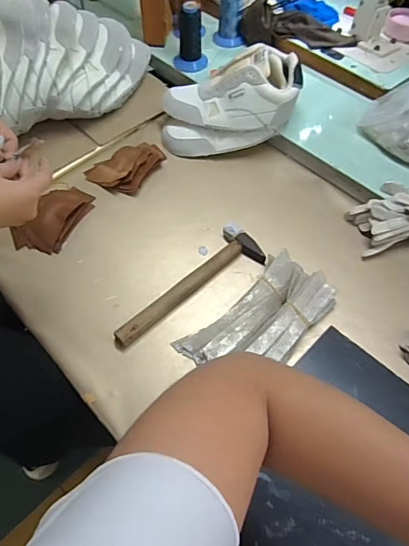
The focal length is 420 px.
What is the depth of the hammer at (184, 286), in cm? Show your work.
Opposite edges: (113, 336), (260, 246)
Real size across the view ≈ 25.2 cm
Size in the image = √((260 − 113)² + (336 − 246)²) = 172 px
Distance from the camera = focal length × real size / size in the image = 420 × 25.2 / 172 = 61.5 cm
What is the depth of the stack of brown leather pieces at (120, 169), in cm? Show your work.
Opposite edges: (101, 188), (162, 150)
Real size across the view ≈ 12.8 cm
Size in the image = √((162 − 101)² + (188 − 150)²) = 72 px
Distance from the camera = focal length × real size / size in the image = 420 × 12.8 / 72 = 74.7 cm
